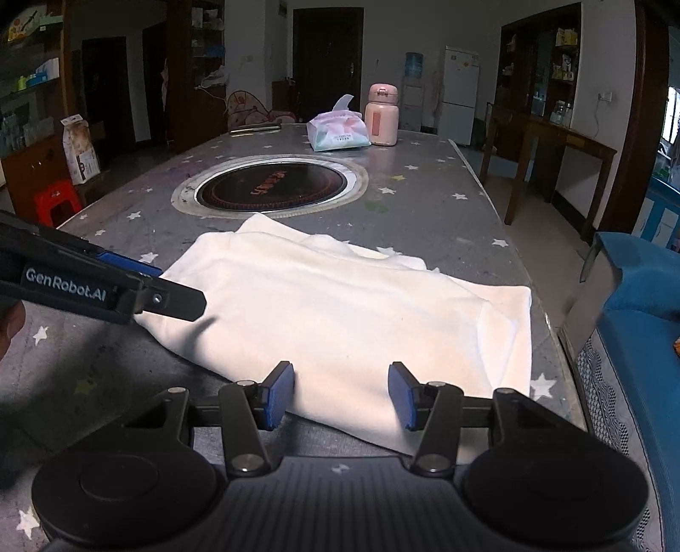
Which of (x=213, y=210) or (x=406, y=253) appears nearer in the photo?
(x=406, y=253)

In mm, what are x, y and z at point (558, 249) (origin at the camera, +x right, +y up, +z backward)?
(1466, 298, -1735)

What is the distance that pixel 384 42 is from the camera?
341.9 cm

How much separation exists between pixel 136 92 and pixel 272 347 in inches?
204.00

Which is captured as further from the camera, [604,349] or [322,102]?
[322,102]

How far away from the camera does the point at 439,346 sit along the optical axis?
181mm

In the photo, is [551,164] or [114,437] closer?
[114,437]

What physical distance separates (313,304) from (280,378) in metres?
0.100

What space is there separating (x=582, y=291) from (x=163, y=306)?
4.071ft

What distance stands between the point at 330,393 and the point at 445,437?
94 millimetres

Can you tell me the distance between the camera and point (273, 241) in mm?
263

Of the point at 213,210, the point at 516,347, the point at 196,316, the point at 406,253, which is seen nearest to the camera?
the point at 196,316

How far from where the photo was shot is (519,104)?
3.133 m

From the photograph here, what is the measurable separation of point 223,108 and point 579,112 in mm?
3976

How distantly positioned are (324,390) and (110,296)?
0.356 ft

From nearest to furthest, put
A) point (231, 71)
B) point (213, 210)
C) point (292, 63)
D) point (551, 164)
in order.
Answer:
point (213, 210) < point (551, 164) < point (231, 71) < point (292, 63)

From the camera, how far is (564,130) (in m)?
1.446

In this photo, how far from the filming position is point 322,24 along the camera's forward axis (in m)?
3.346

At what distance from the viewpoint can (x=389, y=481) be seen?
5.1 cm

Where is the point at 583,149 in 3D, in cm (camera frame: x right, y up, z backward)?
(163.3, 96.5, -147.1)

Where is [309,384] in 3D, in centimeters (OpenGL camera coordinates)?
(-1.5, -4.6, -15.6)

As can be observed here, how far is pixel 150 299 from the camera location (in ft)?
0.402

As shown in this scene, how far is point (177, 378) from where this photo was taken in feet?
0.591
